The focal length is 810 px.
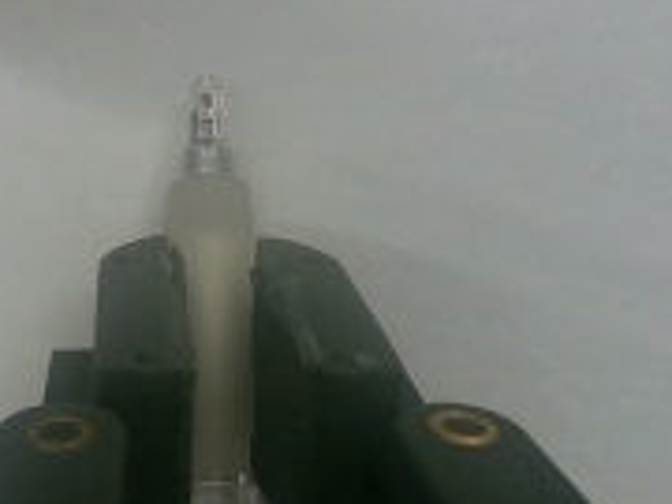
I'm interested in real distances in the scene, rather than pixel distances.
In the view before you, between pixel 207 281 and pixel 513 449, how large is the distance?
38mm

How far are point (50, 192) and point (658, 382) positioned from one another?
0.287 feet

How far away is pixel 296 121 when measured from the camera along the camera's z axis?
0.400 feet

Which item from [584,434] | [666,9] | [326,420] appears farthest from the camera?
[666,9]

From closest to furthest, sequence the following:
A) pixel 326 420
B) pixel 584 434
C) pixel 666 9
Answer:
pixel 326 420 < pixel 584 434 < pixel 666 9

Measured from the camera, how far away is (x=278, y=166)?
0.392 ft

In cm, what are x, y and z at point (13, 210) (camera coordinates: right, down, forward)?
(-4.6, -0.6, 11.0)

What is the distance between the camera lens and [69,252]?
110 millimetres

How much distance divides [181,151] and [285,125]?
1.6 centimetres

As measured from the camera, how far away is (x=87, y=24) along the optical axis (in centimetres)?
12.1

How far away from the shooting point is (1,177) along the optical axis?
111mm

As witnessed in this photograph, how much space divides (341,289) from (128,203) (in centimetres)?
4.0

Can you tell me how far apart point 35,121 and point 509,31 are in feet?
0.24

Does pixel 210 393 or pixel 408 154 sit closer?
pixel 210 393

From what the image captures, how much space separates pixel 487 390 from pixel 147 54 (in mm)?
68

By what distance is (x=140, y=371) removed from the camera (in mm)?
73

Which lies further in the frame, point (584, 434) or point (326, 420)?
point (584, 434)

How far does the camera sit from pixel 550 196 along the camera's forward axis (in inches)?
4.94

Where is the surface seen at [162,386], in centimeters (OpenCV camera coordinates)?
(-1.6, 1.2, 7.4)

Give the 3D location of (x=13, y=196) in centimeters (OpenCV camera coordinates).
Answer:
(-4.6, -0.8, 11.1)

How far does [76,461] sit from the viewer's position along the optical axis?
6.4cm

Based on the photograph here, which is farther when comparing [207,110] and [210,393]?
[207,110]

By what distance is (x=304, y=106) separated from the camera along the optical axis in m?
0.12
